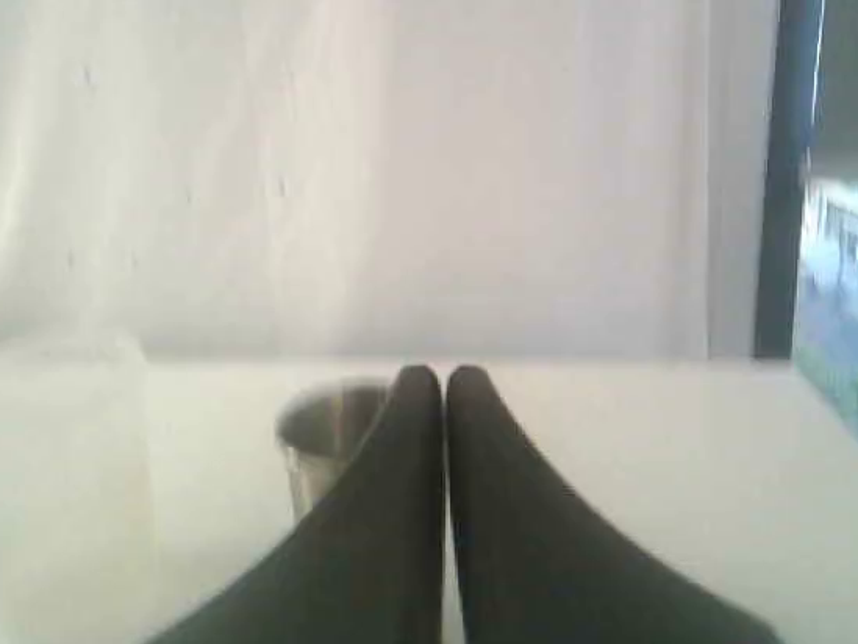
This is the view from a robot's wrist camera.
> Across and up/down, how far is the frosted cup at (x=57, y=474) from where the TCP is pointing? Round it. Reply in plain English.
Needs 8 inches left and 8 inches down to point at the frosted cup at (x=57, y=474).
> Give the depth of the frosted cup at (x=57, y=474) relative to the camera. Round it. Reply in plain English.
Somewhere near 16 inches.
